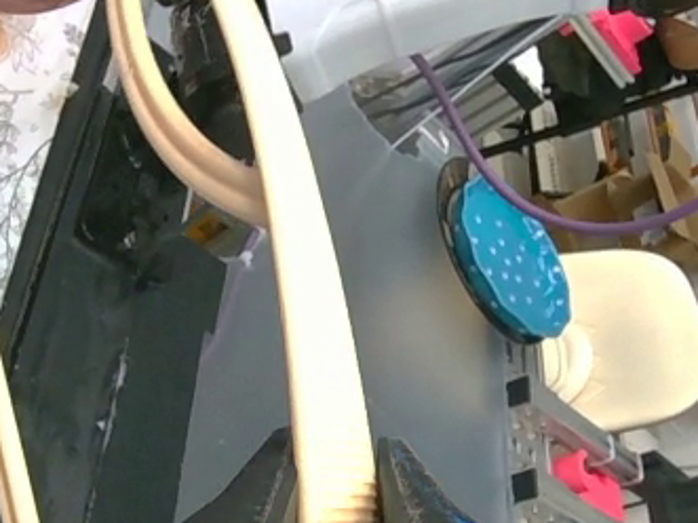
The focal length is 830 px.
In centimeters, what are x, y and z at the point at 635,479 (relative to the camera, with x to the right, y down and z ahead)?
(36.8, 28.0, 103.7)

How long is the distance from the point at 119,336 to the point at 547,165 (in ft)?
8.583

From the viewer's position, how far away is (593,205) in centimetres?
267.4

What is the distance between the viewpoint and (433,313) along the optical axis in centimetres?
81.6

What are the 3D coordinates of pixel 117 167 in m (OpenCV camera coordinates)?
(-0.155, -0.062, 0.563)

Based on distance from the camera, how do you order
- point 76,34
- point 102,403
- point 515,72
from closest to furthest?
point 102,403 → point 76,34 → point 515,72

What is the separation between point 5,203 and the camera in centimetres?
49.3

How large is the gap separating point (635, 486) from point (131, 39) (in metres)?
1.009

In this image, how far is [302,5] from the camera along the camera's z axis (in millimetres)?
491

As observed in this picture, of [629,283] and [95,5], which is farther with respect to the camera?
[629,283]

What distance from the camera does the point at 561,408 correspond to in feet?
2.981

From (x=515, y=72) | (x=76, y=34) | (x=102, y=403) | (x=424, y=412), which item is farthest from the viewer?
(x=515, y=72)

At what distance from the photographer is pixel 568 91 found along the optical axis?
1805 mm

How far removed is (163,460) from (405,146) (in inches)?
20.27

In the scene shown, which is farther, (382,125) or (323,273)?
(382,125)

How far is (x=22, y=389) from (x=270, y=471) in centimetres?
38.0

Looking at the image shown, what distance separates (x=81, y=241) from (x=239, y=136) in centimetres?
12.3

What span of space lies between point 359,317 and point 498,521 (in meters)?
0.237

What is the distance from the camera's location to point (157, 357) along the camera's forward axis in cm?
52.9

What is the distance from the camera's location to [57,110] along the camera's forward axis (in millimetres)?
556

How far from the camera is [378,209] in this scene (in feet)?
2.681

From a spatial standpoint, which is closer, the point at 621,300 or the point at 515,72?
the point at 515,72

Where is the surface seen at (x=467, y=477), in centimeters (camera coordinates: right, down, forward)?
(10.8, 19.8, 74.1)
